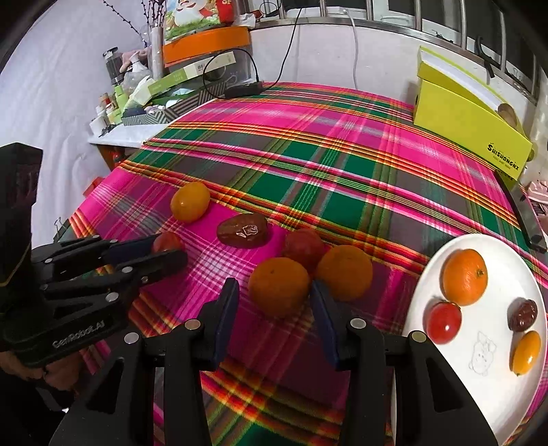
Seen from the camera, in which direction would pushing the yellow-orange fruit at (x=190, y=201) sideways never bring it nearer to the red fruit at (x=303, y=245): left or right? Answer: left
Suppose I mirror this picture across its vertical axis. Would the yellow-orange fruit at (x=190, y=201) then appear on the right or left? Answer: right
